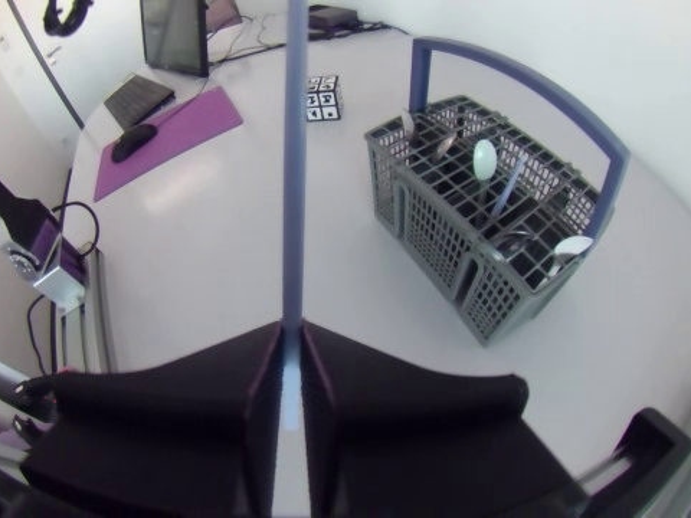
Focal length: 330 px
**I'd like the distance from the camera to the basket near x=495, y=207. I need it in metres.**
It's 0.225 metres away.

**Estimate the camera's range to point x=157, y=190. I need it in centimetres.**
It's about 49.1 centimetres away.

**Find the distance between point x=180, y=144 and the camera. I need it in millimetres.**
Close to 558 millimetres.

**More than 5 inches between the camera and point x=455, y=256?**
yes

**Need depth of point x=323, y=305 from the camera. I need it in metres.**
0.341 metres from the camera.

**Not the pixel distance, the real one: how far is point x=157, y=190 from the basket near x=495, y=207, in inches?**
Approximately 20.4 inches.

